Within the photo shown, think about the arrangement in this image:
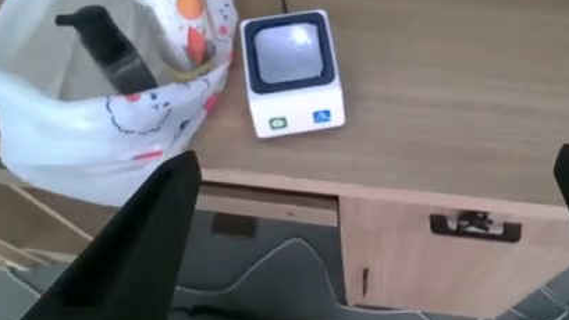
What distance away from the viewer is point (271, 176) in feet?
1.48

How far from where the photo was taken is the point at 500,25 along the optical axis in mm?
528

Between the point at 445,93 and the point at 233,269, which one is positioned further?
the point at 233,269

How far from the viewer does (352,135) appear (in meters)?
0.47

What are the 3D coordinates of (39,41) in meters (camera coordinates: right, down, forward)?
(-0.274, -0.134, 0.558)

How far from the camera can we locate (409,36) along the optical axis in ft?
1.74

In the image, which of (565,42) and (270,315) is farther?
(270,315)

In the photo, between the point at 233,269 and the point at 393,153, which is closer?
the point at 393,153

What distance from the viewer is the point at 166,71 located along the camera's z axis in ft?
1.72

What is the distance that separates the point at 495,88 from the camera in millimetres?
484

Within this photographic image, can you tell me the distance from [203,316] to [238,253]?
0.17 metres

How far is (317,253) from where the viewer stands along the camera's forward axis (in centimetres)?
115.3

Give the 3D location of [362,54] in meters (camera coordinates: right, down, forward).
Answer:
(0.091, -0.120, 0.521)

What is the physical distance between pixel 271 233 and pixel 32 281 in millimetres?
577

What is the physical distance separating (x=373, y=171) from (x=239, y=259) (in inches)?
29.68

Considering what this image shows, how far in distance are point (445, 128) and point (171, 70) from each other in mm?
304

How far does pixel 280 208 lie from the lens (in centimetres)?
53.8

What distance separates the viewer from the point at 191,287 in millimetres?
1120

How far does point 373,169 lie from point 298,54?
136mm

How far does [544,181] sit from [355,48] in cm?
25.4

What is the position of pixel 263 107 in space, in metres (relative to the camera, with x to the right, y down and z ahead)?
(-0.018, -0.050, 0.450)
